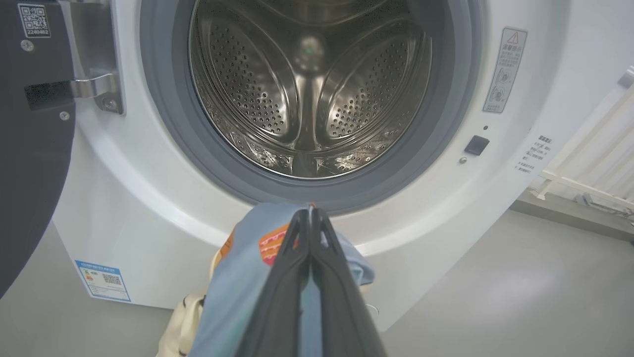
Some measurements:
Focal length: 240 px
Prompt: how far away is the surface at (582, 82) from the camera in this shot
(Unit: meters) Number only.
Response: 0.23

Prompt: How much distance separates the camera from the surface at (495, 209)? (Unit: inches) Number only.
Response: 13

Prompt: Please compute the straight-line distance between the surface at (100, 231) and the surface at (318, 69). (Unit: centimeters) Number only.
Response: 46

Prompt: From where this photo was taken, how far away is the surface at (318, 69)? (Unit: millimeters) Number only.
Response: 511

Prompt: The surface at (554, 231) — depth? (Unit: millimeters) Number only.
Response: 1182

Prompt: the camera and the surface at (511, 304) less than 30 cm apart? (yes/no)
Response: no

